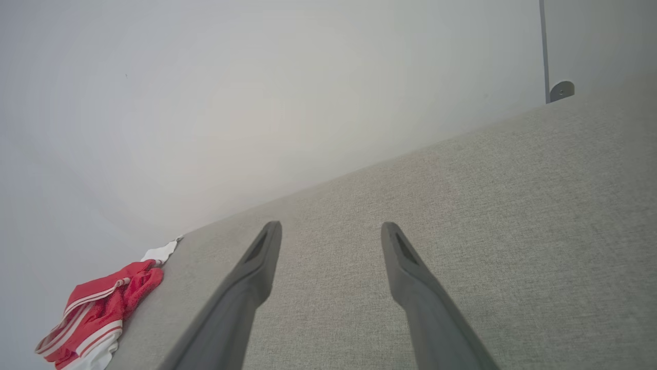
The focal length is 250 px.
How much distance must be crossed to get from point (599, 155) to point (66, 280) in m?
1.254

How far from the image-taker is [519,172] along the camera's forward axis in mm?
239

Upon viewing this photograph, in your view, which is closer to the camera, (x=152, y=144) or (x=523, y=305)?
(x=523, y=305)

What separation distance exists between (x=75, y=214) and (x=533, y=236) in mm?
1231

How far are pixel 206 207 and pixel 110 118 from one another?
13.45 inches

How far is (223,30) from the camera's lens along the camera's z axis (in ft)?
1.617

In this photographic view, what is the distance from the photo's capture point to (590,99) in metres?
0.270

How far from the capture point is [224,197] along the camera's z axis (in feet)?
2.473

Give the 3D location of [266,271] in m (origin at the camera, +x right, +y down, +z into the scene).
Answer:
(-0.021, 0.029, 0.086)

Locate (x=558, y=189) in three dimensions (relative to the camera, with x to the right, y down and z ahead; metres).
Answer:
(0.190, 0.004, 0.204)

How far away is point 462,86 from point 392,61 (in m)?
0.143

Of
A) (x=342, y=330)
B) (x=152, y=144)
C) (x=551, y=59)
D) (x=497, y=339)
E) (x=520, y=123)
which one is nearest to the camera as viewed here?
(x=497, y=339)

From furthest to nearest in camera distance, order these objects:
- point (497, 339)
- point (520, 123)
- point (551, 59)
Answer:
point (551, 59)
point (520, 123)
point (497, 339)

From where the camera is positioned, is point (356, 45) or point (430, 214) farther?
point (356, 45)

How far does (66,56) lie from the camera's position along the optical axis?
0.572m

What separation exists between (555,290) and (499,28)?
45.5 centimetres

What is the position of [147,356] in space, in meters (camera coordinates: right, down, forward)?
(-0.231, 0.219, 0.317)

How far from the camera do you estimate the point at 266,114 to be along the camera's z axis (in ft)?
1.906

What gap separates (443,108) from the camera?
1.682ft

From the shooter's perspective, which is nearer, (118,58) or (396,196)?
(396,196)

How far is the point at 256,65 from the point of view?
1.711 ft

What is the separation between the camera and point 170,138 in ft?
2.166

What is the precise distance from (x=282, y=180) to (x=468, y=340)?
0.645 meters
